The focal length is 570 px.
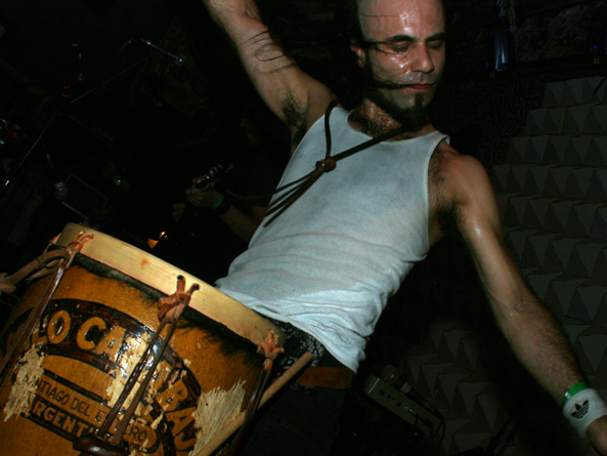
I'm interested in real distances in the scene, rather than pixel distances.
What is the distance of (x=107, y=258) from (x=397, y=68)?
1.22 m

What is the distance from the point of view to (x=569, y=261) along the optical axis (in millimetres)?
3877

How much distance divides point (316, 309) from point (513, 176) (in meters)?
3.54

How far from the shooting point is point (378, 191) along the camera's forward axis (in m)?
1.68

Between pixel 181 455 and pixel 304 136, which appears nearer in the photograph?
pixel 181 455

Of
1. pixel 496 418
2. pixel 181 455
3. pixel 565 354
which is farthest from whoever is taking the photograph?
pixel 496 418

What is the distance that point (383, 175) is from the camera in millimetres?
1726

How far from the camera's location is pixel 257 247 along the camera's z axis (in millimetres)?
1738

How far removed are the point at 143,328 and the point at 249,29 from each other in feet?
4.31

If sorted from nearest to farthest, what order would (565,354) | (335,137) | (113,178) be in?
(565,354) < (335,137) < (113,178)

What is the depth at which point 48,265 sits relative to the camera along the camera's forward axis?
1.30m

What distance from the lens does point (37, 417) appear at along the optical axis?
3.78 feet

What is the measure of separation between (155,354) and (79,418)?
0.19m

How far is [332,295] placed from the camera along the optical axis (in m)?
1.52

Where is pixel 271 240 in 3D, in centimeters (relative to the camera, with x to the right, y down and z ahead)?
(-9, 4, 171)

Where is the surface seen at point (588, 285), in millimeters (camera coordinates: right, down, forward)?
(1875, 379, 3691)

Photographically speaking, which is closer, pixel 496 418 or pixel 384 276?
pixel 384 276

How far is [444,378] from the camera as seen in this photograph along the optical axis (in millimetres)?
4272

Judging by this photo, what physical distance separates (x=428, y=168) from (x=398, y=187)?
138mm

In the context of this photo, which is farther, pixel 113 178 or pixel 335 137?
pixel 113 178

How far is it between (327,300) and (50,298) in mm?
668

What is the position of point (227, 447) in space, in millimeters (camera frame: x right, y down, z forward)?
(-173, 502, 1288)

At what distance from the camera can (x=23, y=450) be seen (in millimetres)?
1153
